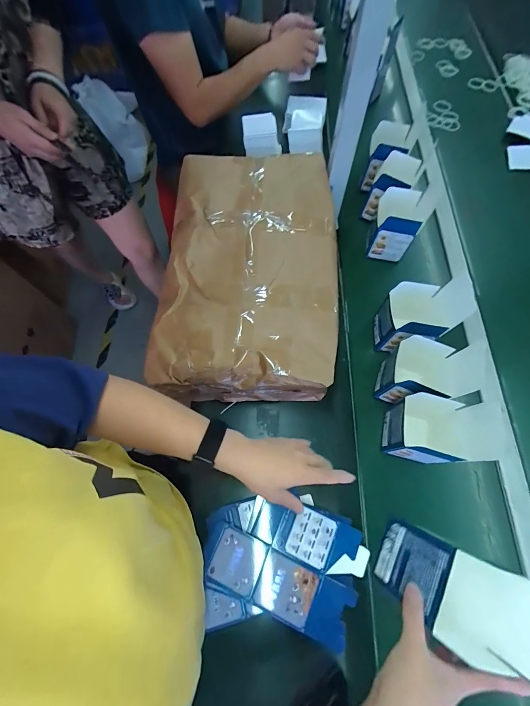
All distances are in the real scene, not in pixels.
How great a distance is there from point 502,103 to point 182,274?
100.0 cm

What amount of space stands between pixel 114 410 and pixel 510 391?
1050 mm

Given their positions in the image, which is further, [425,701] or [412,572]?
[412,572]

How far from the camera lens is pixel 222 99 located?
0.875 meters

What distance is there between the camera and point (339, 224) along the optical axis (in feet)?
2.450

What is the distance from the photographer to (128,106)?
5.500 ft

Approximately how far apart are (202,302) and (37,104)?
53.0 cm

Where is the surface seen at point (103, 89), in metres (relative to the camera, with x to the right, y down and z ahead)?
(-0.838, -1.366, 1.600)

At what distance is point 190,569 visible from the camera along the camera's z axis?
12.47 inches

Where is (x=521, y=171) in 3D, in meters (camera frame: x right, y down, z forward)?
(0.659, -0.467, 0.799)

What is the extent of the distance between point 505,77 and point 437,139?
27.2cm

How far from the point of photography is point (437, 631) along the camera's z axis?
0.303 m

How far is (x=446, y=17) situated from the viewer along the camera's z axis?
112.9cm

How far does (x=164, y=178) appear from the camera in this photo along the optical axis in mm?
1062

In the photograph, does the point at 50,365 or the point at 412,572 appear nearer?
the point at 50,365

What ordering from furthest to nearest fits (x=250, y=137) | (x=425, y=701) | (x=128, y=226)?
1. (x=128, y=226)
2. (x=250, y=137)
3. (x=425, y=701)

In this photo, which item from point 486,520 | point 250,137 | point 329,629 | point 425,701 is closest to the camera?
point 425,701

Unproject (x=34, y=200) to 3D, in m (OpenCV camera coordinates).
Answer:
(-0.570, -0.377, 0.764)

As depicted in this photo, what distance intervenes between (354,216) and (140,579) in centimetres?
77.5

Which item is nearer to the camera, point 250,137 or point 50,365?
point 50,365

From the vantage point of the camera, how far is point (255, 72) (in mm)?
806

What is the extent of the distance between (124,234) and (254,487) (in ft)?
3.129

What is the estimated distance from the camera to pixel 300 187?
0.653 m
